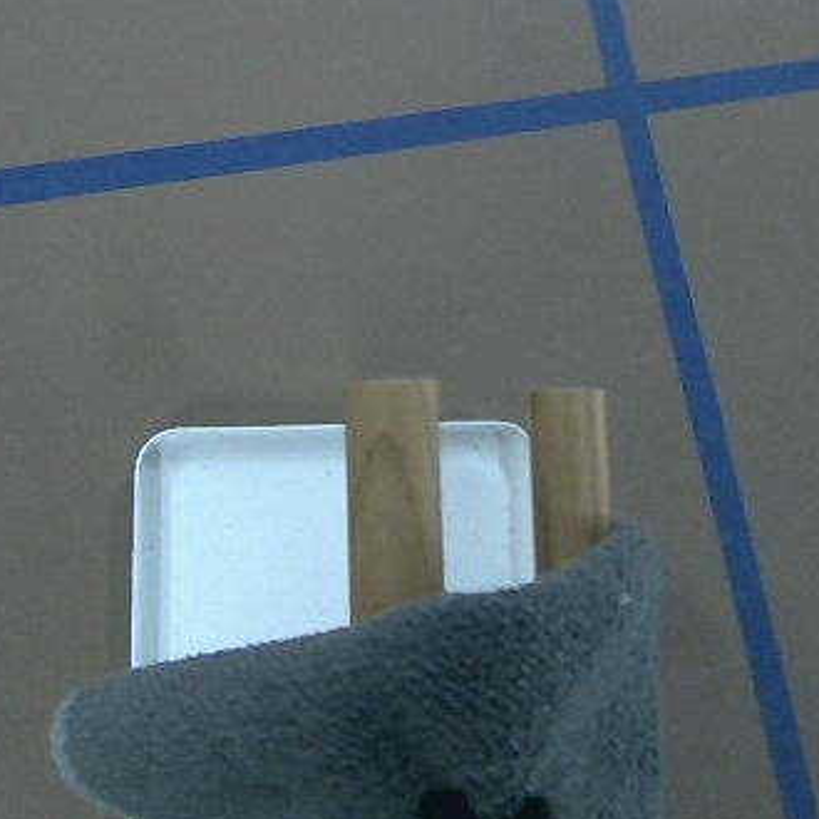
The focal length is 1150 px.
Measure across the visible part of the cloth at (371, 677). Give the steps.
True size ≈ 7.2 cm
Edge pixels: (112, 677), (656, 677)
Apparent size = 656 − 112 = 544 px
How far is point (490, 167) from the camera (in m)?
0.36
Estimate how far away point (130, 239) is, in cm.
32.9
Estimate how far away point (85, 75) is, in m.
0.34
